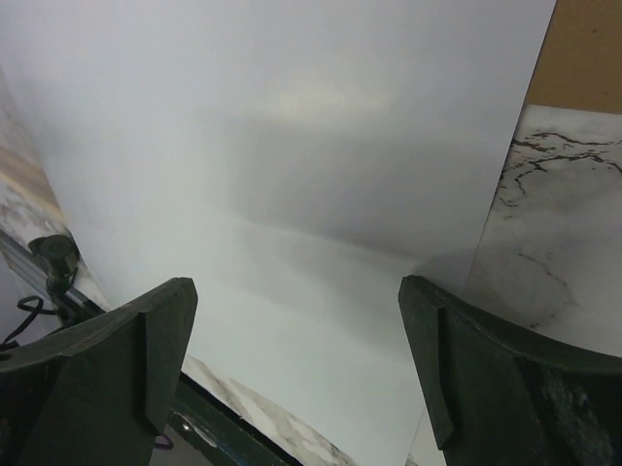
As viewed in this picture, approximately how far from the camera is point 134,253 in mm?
300

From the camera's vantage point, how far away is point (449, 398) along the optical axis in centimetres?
10.2

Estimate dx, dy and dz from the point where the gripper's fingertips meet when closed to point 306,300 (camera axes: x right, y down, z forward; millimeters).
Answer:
(2, 14, 48)

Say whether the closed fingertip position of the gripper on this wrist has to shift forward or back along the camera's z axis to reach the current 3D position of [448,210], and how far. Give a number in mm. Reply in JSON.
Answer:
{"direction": "back", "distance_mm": 21}

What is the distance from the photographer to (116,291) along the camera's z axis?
1.221 ft

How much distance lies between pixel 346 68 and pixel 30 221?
1.565ft

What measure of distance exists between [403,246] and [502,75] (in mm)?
67

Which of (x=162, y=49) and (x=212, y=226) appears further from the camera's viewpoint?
(x=212, y=226)

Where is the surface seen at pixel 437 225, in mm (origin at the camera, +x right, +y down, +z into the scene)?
(43, -3, 133)

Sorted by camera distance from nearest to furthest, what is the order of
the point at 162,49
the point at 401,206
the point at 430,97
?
the point at 430,97 → the point at 401,206 → the point at 162,49

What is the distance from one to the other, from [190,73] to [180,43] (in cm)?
1.3

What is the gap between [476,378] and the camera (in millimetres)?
84

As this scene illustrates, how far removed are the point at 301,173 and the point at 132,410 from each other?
103 millimetres

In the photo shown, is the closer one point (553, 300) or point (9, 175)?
point (553, 300)

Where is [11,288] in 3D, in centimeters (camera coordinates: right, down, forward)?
(-53.3, 9.5, 66.5)

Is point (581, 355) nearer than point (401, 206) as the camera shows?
Yes

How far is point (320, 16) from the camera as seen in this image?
0.125 m

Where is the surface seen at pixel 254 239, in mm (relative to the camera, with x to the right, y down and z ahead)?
(-31, 2, 199)

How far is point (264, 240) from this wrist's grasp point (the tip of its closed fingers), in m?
0.052

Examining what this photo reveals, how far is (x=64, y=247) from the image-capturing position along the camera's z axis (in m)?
0.371

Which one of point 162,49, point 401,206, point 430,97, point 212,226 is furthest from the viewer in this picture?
point 212,226

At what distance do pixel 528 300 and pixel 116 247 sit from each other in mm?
305

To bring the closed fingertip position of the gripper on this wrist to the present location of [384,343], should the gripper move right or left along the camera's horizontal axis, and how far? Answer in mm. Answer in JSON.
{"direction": "right", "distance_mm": 39}

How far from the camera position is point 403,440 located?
0.660 ft

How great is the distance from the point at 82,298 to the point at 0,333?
36.7 centimetres

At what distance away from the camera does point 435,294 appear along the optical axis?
0.387ft

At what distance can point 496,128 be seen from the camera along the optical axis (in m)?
0.108
